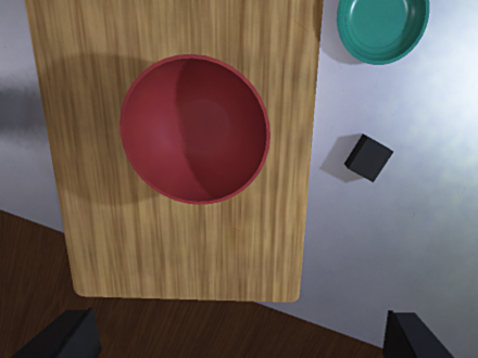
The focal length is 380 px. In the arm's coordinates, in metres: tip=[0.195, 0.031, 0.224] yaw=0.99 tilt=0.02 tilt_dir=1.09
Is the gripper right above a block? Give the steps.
Block: pixel (368, 157)
Going straight down, the gripper lands at: (257, 158)
Offset right in the image ≈ 0.105 m
Offset up in the image ≈ -0.003 m
Image right, in the arm's axes = (cos(yaw), sin(yaw)) = (cos(0.99), sin(0.99)) = (0.549, 0.836)
Image up, in the arm's axes = (-sin(yaw), cos(yaw)) = (-0.836, 0.549)
Move = offset right × image right + offset up × image up = 0.105 × (0.549, 0.836) + (-0.003) × (-0.836, 0.549) = (0.060, 0.086) m
Goal = tip + move = (0.195, 0.031) + (0.060, 0.086) = (0.255, 0.117) m
Distance to move = √(0.060² + 0.086²) = 0.105 m
Lined up (within 0.02 m)? 0.105 ≥ 0.02, so no
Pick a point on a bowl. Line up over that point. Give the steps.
Bowl: pixel (195, 129)
Going straight down, the gripper lands at: (257, 158)
Offset right in the image ≈ -0.059 m
Offset up in the image ≈ 0.021 m
Image right, in the arm's axes = (cos(yaw), sin(yaw)) = (cos(0.99), sin(0.99)) = (0.549, 0.836)
Image up, in the arm's axes = (-sin(yaw), cos(yaw)) = (-0.836, 0.549)
Move = offset right × image right + offset up × image up = -0.059 × (0.549, 0.836) + 0.021 × (-0.836, 0.549) = (-0.050, -0.038) m
Goal = tip + move = (0.195, 0.031) + (-0.050, -0.038) = (0.145, -0.007) m
Distance to move = √((-0.050)² + (-0.038)²) = 0.063 m
Already lined up (within 0.02 m)? 0.063 ≥ 0.02, so no
